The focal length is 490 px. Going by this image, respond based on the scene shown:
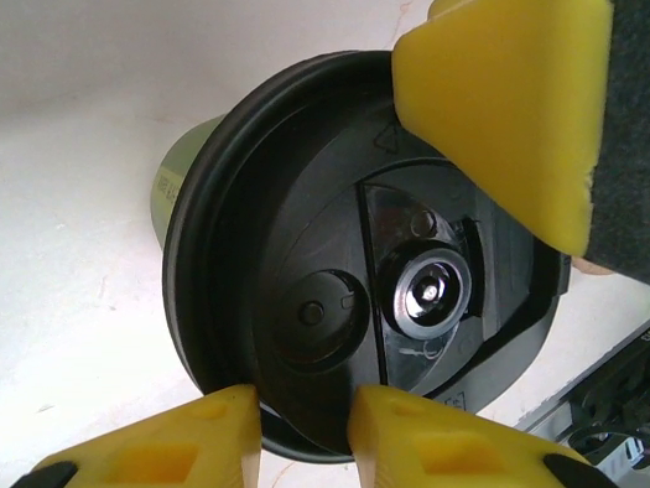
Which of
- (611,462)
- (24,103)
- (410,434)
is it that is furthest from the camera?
(611,462)

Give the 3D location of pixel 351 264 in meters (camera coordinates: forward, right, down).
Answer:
(0.085, 0.004, 0.003)

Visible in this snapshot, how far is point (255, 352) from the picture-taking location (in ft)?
0.263

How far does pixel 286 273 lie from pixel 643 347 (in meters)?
0.386

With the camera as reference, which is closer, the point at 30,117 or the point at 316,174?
the point at 316,174

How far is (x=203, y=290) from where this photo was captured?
0.276ft

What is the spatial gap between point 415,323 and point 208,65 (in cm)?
13.5

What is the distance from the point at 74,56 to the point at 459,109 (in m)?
0.144

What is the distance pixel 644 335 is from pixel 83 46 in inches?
16.26

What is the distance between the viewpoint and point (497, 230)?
0.099 metres

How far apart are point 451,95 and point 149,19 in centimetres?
13.9

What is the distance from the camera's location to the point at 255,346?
0.080 m

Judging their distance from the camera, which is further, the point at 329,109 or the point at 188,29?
the point at 188,29

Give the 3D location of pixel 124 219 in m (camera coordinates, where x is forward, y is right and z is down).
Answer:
(0.177, -0.075, -0.009)

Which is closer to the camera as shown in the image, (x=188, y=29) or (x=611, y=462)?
(x=188, y=29)

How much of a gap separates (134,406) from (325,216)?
15.7 cm

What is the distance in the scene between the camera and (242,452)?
0.074m

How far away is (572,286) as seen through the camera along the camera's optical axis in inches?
12.69

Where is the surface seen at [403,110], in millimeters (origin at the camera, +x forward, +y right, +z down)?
(80, 13, -22)

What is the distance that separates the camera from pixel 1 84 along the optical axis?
0.149m

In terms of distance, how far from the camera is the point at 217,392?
0.086 meters

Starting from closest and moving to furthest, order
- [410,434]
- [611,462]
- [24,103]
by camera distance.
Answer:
[410,434] < [24,103] < [611,462]

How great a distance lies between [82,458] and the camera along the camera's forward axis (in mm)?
64
